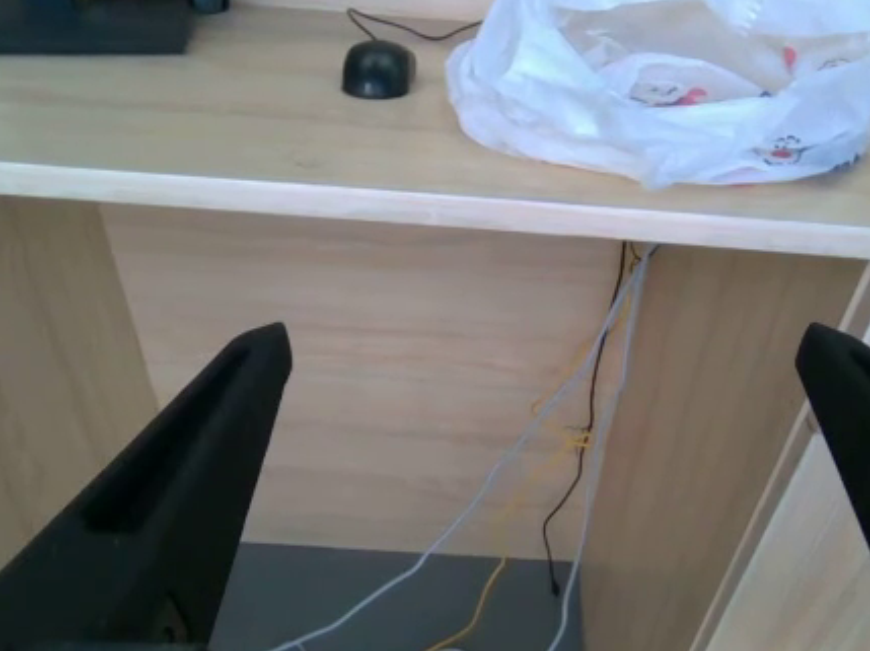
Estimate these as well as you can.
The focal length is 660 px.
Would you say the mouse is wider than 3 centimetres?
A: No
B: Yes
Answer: B
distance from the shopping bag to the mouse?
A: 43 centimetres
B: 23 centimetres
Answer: B
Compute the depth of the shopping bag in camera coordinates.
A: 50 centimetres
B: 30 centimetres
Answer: A
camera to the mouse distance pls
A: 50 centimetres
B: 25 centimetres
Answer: A
